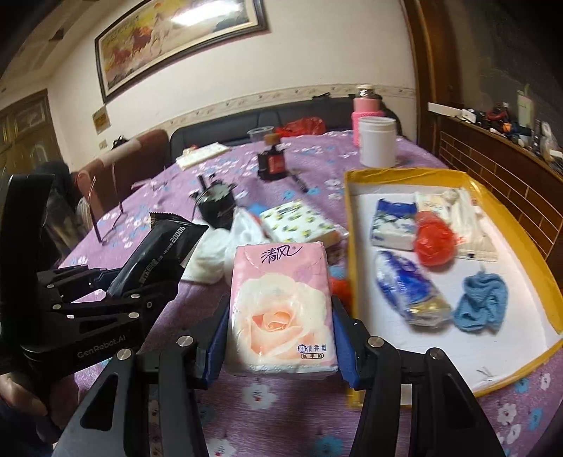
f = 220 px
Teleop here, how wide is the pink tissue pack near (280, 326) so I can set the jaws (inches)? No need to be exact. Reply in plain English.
Best guess: 2 in.
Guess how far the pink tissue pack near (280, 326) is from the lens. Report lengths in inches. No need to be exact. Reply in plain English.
It's about 4 in away.
